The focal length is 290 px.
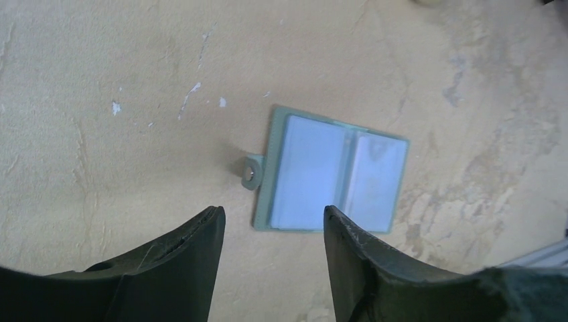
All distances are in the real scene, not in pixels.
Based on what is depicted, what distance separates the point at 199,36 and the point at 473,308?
0.715ft

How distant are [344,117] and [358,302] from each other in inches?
8.33

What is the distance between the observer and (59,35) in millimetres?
169

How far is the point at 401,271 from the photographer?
6.8 centimetres

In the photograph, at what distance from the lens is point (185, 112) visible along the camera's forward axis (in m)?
0.206

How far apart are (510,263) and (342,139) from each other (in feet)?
1.299

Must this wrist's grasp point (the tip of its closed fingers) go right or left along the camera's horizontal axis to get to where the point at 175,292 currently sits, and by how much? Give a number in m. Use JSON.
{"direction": "left", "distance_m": 0.024}

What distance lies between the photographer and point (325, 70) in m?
0.254

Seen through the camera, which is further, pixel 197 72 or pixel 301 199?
pixel 301 199

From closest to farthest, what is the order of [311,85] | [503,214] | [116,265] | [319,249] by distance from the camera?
[116,265] < [311,85] < [319,249] < [503,214]

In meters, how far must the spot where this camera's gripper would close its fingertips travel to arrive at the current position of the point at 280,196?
0.093

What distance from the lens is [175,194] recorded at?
8.30 inches

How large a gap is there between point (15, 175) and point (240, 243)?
0.502 ft

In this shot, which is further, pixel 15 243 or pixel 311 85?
pixel 311 85

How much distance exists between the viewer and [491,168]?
0.390 meters

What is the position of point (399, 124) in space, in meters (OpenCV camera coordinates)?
(0.117, -0.041, 0.302)

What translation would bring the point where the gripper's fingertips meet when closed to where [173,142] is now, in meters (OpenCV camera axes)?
(-0.075, -0.040, 0.057)

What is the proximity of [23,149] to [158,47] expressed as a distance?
3.98 inches

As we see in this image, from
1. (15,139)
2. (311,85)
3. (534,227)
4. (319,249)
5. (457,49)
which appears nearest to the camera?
(15,139)

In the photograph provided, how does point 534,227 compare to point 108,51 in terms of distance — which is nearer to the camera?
point 108,51

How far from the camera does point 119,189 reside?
0.194 metres

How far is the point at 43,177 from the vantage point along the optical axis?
0.574 feet

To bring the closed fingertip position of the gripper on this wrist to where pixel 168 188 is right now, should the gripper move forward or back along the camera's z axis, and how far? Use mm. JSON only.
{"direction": "forward", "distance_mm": 60}

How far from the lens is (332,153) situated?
0.257 metres

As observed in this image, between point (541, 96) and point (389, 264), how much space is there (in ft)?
1.670

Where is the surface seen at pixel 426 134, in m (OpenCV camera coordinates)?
(0.155, -0.033, 0.322)

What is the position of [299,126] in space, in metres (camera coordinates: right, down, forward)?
(0.009, -0.031, 0.240)
